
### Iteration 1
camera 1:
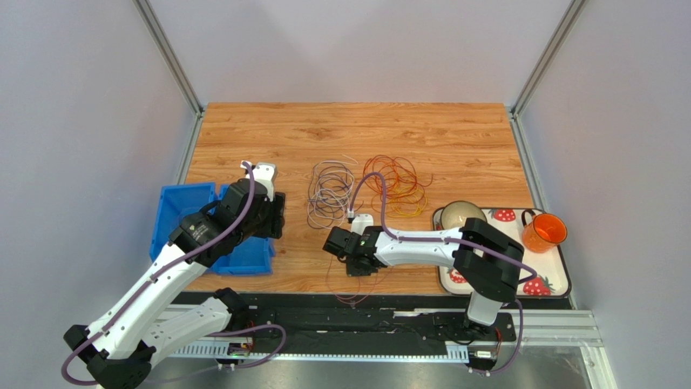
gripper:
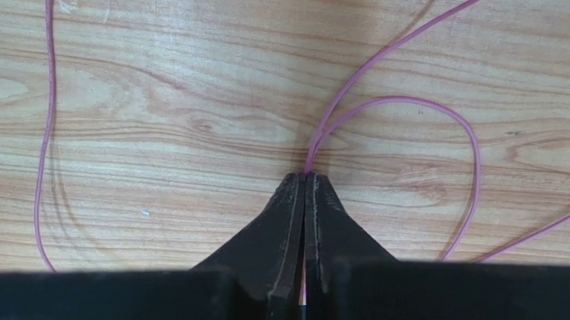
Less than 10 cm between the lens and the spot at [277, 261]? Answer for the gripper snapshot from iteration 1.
Yes

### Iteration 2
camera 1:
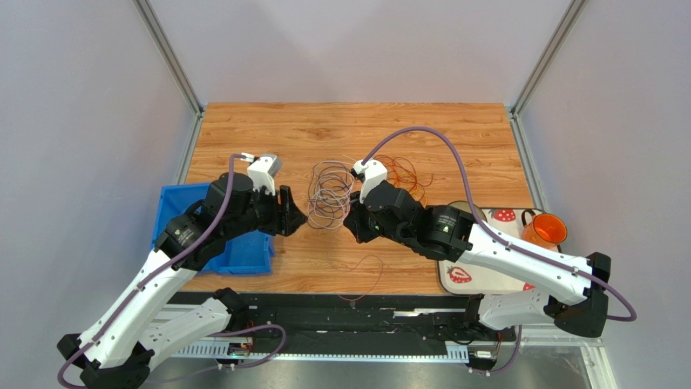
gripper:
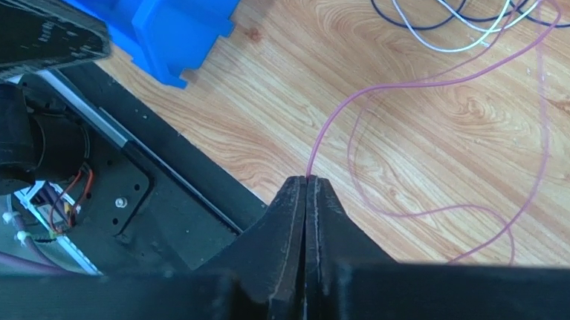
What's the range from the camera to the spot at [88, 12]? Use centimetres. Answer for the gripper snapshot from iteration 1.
It's 12.8 cm away.
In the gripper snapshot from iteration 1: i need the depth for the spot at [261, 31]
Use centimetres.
Roughly 12.6 cm.
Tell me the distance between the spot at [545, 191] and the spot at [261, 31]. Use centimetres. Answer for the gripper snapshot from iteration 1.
roughly 9.9 cm
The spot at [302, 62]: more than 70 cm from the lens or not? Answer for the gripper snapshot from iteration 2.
No
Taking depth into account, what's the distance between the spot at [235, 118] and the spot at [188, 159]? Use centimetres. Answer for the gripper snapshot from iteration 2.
Approximately 6.5 cm.
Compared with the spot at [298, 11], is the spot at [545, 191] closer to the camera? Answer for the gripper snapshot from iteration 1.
No
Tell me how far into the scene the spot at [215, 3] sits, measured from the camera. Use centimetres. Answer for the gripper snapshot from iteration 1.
I'd estimate 12.3 cm.
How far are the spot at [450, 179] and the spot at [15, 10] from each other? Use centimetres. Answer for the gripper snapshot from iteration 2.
Just about 31.7 cm.
